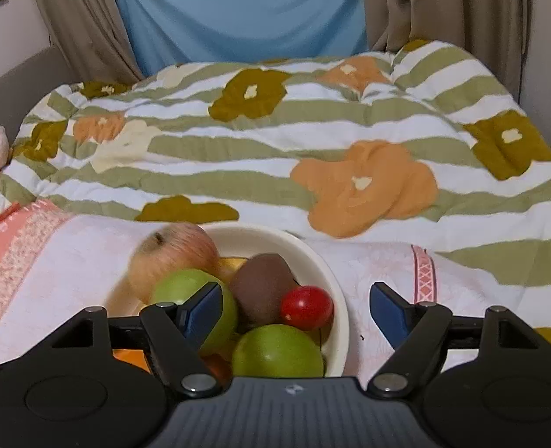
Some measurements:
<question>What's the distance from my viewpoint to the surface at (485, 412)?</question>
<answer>4.2 cm.</answer>
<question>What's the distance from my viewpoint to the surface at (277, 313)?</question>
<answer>20.7 cm.</answer>
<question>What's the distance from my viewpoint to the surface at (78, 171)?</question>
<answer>87.9 cm.</answer>
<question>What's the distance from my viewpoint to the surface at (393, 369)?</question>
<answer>6.2 cm.</answer>
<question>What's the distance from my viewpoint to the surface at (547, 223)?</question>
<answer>37.6 cm.</answer>
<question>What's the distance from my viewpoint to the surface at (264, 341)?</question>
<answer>17.4 cm.</answer>
